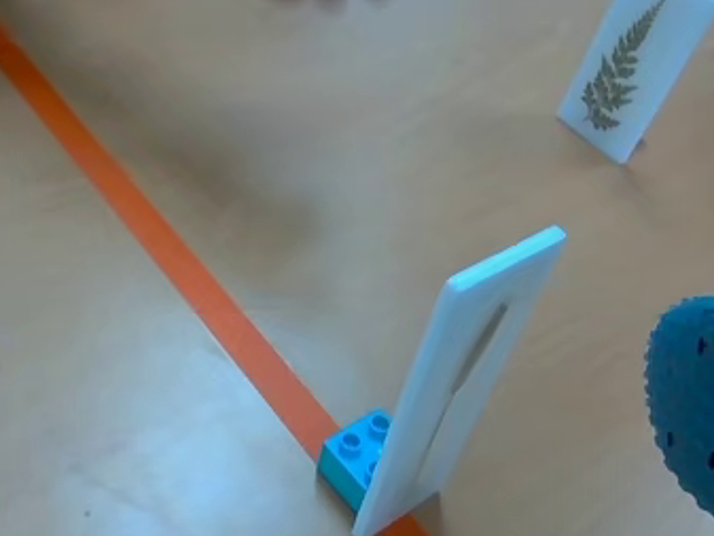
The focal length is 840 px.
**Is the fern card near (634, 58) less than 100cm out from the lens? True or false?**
true

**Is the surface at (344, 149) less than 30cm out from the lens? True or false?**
false

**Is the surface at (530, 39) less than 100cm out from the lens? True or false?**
true

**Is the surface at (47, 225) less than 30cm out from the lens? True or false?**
false

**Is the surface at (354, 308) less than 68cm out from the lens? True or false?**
true

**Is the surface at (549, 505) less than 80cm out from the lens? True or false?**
true

